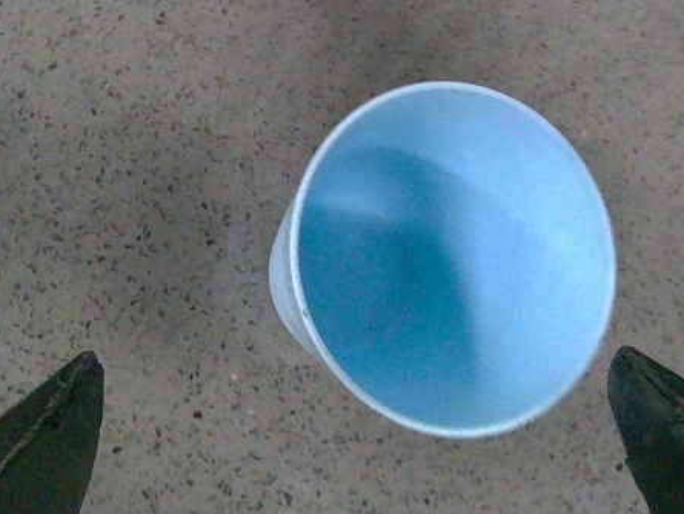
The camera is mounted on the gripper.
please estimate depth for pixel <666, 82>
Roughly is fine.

26 centimetres.

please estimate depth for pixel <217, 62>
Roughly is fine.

20 centimetres.

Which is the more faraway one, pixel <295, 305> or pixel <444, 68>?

Pixel <444, 68>.

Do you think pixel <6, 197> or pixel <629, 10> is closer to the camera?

Pixel <6, 197>.

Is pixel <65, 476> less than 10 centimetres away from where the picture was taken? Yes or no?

Yes.

